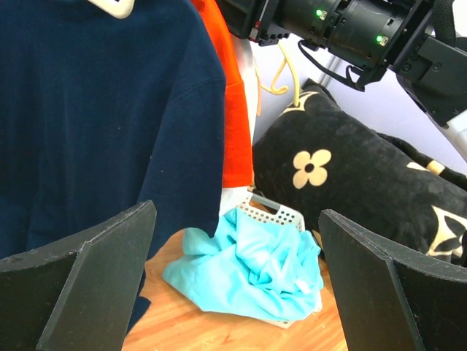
sideways move needed to align with the navy t-shirt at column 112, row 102?
Answer: left by 14.5 cm
If the gripper moves 50 cm in the direction it points, is it still short of the navy t-shirt, or not? Return a boolean.
Answer: false
